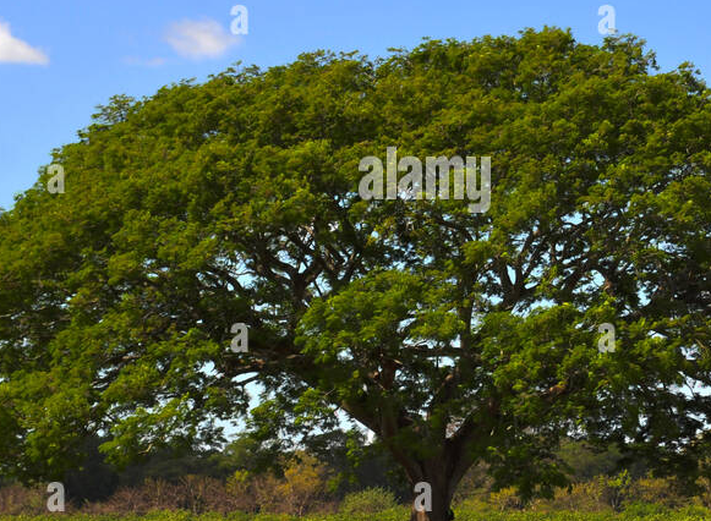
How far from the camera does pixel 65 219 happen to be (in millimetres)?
40088

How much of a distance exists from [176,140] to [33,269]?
17.4 ft

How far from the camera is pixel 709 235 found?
3652 cm

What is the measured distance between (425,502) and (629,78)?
1274 centimetres

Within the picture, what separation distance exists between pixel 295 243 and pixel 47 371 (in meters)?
7.60

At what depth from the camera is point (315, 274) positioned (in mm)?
41266

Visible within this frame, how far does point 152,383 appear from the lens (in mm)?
38219

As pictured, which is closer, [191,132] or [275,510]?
[191,132]

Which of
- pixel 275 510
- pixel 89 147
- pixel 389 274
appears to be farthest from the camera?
pixel 275 510

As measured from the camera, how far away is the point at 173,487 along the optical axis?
77229 millimetres

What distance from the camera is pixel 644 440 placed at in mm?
39260

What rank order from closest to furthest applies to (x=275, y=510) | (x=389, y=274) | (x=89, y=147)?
(x=389, y=274)
(x=89, y=147)
(x=275, y=510)

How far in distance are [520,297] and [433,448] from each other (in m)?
4.52

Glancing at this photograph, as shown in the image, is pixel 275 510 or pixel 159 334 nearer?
pixel 159 334

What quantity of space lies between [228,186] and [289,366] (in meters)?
5.51

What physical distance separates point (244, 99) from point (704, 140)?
13.0m

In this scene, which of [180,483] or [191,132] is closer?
[191,132]

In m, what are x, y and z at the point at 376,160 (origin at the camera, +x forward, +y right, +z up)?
(37.51, 0.53, 2.55)

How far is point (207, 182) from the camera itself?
38572mm

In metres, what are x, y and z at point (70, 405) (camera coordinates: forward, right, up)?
(37.60, -7.20, -3.66)

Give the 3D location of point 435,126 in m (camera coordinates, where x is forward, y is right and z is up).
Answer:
(38.27, 2.08, 3.50)

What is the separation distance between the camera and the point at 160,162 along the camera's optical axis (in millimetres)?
40885

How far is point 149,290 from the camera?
3963 cm
